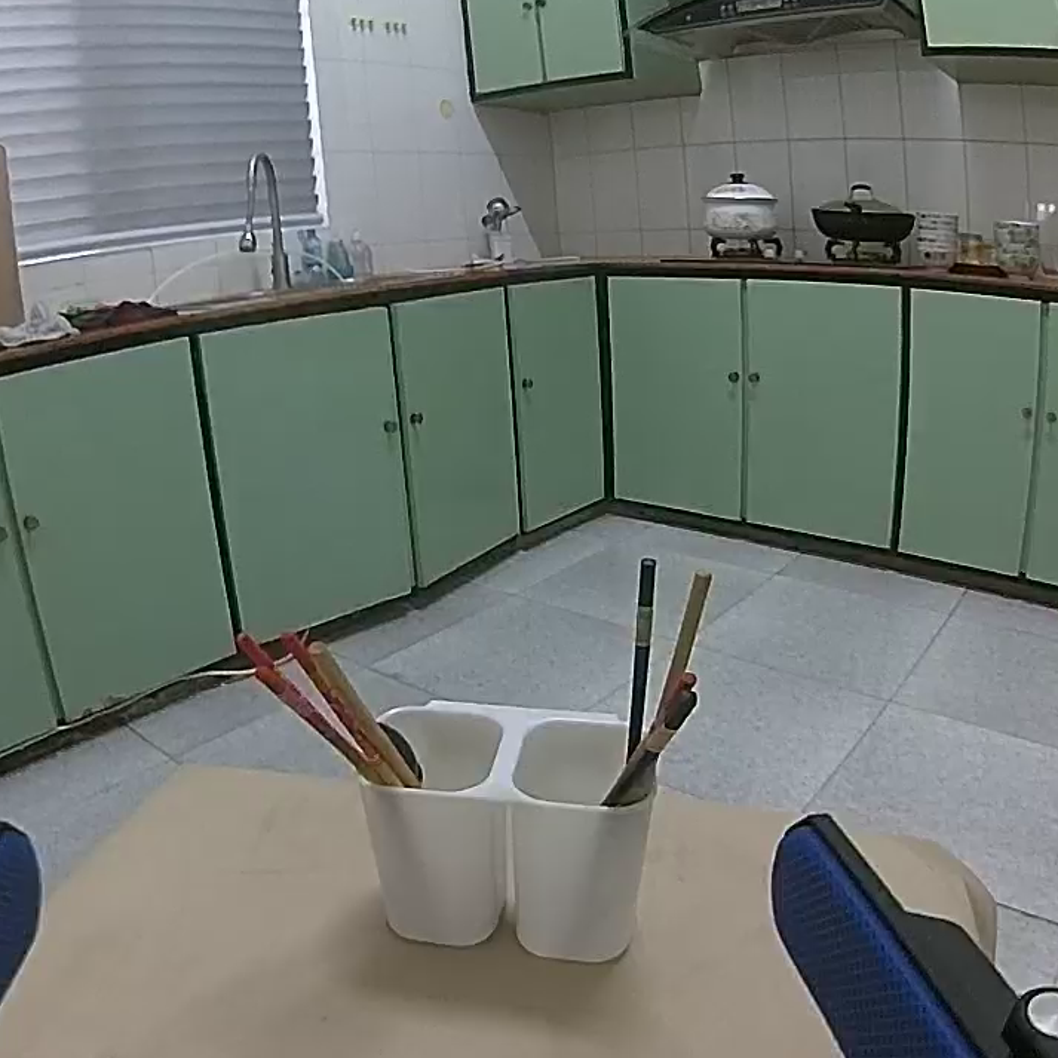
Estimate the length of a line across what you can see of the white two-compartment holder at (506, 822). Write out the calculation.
Actual span ≈ 13.7 cm
Edges: (365, 812), (644, 844)
Apparent span = √((644 − 365)² + (844 − 812)²) = 281 px
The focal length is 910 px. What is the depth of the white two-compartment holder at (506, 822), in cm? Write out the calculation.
Depth = focal length × actual span ÷ apparent span = 910 × 13.7 ÷ 281 = 44.4 cm
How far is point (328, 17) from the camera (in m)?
2.312
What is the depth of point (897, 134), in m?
2.156
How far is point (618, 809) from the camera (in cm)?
39.8
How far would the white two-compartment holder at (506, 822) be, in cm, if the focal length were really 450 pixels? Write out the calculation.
Depth = focal length × actual span ÷ apparent span = 450 × 13.7 ÷ 281 = 21.9 cm
